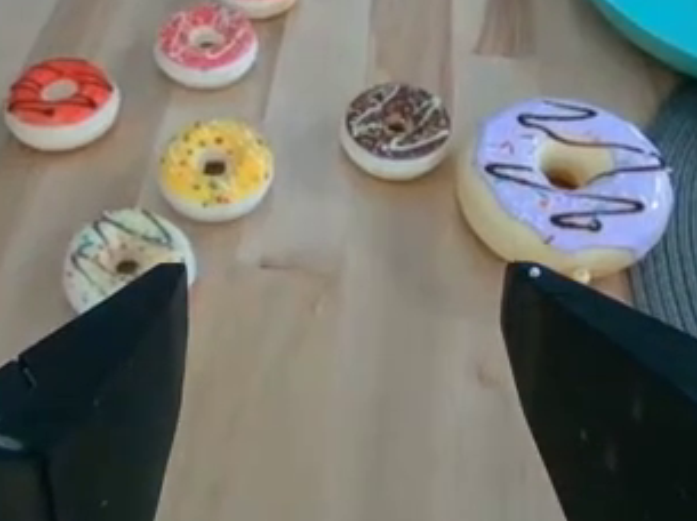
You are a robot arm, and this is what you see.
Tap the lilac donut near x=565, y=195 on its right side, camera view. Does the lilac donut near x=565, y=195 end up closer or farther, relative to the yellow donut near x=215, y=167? closer
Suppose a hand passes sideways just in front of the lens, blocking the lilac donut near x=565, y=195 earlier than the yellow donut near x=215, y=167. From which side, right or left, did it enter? right
